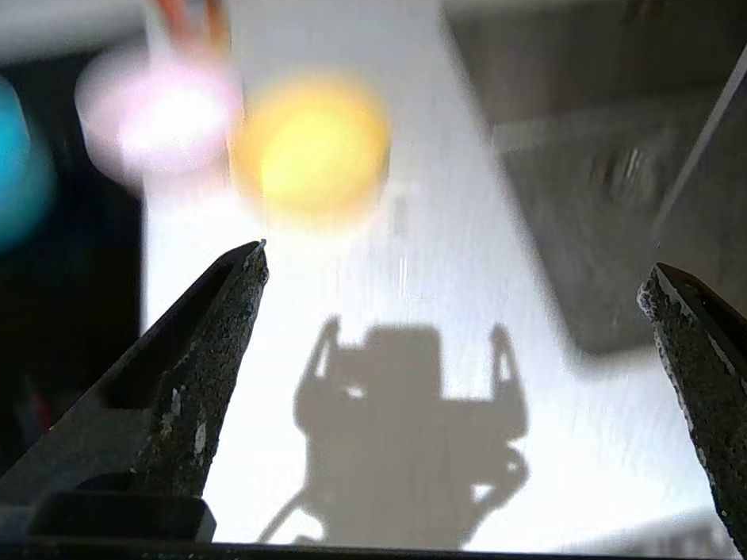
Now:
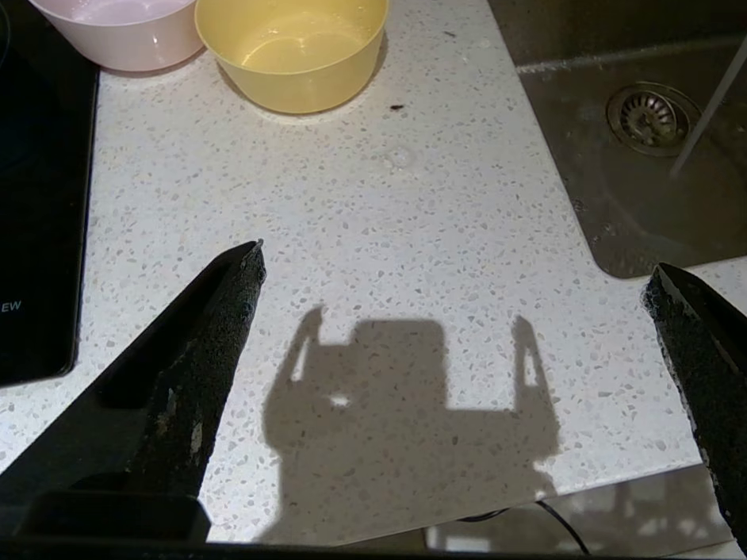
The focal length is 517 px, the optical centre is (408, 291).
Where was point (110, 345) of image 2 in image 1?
hidden
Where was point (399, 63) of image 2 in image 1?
[400, 159]
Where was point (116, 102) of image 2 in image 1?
[156, 202]
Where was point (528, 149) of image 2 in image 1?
[513, 241]
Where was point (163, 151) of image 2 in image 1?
[199, 246]
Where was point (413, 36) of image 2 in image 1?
[412, 133]
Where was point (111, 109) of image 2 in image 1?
[152, 209]
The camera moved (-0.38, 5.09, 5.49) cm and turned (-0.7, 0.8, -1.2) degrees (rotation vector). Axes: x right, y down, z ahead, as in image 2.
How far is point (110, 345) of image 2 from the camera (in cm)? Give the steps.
Same point in image 1: hidden, so can't triangulate
Depth ≈ 28.1 cm
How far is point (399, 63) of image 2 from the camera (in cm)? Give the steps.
Same point in image 1: (400, 159)
Lens distortion: small
With the camera's turn undone = (400, 159) rotated by (0.7, -0.8, 1.2) degrees = (396, 152)
Disparity in y = 152 - 63 = 89 px
Pixels from centre = 152 - 291 = -139 px
Depth = (focal length * move down - pixels from centre * move ahead) / disparity = (517 * 5.09 - (-139) * 5.49) / 89 = (2631.53 - (-763.11)) / 89 = 3394.64 / 89 = 38.1 cm
